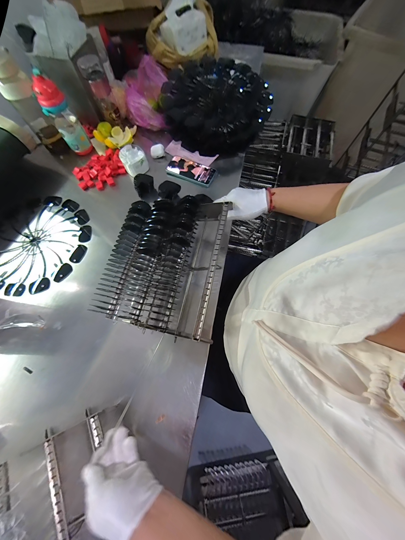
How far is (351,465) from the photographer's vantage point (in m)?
0.151

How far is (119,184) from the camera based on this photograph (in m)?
0.642

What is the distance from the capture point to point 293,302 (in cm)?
24.1

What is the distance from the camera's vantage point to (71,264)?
539 millimetres

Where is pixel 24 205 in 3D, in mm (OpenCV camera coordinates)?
(-605, -219, 635)

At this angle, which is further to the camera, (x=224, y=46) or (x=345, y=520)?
(x=224, y=46)

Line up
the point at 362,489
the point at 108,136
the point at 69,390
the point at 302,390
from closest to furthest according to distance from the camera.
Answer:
the point at 362,489 < the point at 302,390 < the point at 69,390 < the point at 108,136

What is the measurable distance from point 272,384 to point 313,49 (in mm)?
1971

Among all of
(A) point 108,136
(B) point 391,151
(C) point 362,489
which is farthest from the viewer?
(B) point 391,151

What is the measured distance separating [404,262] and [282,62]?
4.513 ft

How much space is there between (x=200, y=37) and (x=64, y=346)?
114.8 centimetres

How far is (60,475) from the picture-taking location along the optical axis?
339mm

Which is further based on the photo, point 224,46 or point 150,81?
point 224,46

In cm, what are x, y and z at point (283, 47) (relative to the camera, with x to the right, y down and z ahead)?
(53.5, -147.2, 123.9)

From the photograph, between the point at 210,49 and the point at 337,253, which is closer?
the point at 337,253

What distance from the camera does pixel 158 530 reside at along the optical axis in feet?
0.768

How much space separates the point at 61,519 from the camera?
31.5 centimetres

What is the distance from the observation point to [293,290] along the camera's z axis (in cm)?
24.1

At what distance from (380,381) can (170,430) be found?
1.361ft

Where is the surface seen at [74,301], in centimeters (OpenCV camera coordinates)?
(-34.4, 8.5, 50.1)

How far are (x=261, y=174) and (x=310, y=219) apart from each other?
3.004 feet

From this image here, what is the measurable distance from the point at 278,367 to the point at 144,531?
0.263 metres

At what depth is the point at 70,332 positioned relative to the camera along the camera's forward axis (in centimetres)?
47.8
